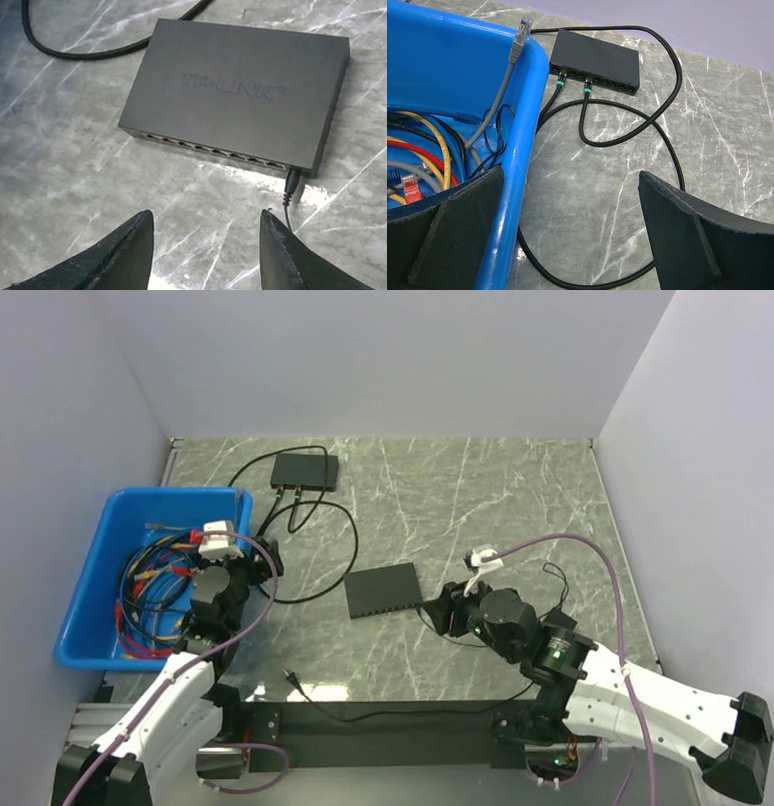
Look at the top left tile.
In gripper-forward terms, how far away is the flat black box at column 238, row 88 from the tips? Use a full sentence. The remaining forward travel before the fingers are even with the flat black box at column 238, row 88 is 6.5 in.
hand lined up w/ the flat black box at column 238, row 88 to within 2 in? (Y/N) N
